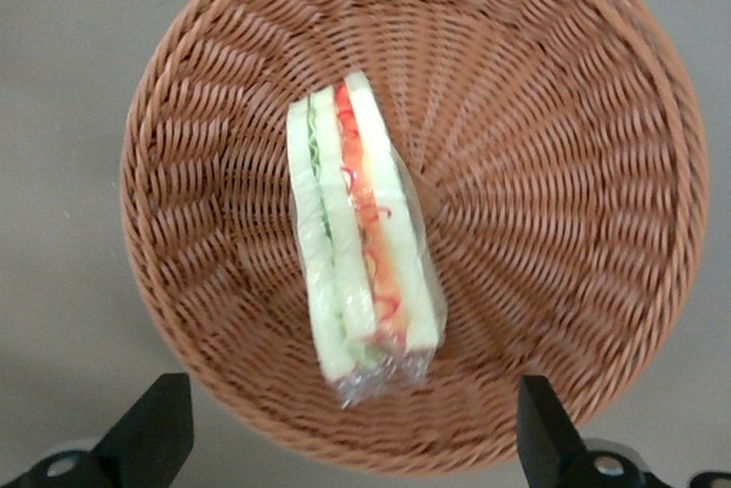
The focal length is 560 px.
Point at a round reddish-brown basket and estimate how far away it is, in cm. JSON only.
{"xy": [554, 142], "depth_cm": 30.7}
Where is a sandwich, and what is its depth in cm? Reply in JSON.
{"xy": [361, 233], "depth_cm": 23.4}
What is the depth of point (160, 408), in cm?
12.9
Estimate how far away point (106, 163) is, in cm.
33.0
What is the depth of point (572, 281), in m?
0.32
